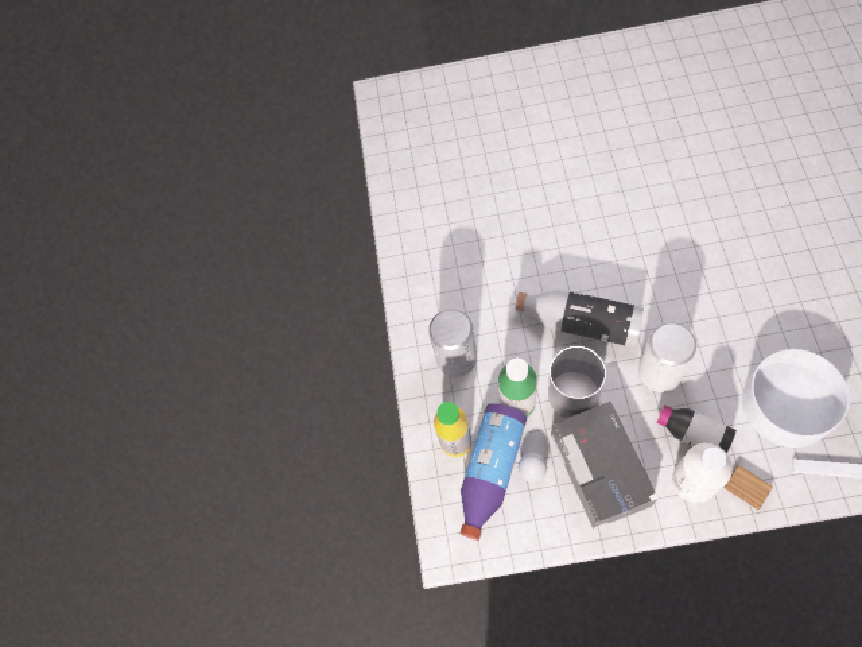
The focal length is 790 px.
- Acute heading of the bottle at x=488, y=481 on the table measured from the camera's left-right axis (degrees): 72
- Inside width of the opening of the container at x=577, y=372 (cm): 7.7
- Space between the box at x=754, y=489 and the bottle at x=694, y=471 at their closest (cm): 0.8
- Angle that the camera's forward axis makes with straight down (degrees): 25
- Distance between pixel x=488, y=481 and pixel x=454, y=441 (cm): 7.4
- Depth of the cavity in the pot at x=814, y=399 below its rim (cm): 4.9
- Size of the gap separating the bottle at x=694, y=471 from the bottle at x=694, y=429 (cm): 0.8
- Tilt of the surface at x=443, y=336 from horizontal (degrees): 1
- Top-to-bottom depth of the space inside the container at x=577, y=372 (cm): 9.8
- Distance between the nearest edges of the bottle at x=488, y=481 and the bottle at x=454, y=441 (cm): 0.9
